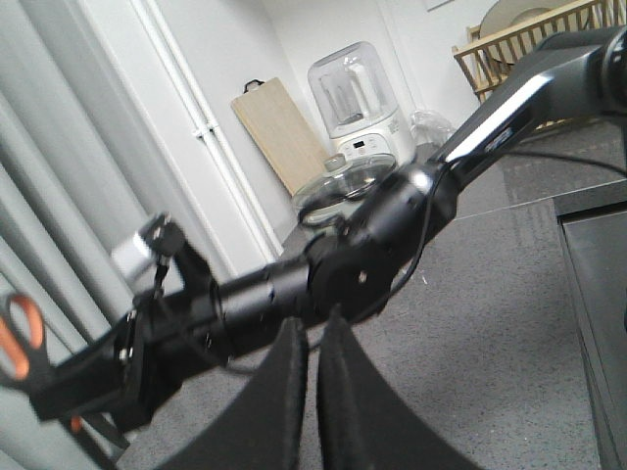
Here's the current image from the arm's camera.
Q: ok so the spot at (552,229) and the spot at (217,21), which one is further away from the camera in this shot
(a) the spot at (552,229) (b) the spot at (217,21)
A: b
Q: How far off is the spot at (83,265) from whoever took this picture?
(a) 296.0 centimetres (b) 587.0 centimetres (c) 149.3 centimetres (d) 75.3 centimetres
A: d
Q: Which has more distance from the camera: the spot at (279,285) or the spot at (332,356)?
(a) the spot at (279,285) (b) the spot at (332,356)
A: a
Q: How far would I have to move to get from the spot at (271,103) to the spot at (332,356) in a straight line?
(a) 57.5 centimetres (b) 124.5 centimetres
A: b
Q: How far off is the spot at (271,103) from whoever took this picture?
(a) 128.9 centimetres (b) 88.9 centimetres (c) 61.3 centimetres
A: a
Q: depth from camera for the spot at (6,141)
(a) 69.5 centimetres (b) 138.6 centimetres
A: a
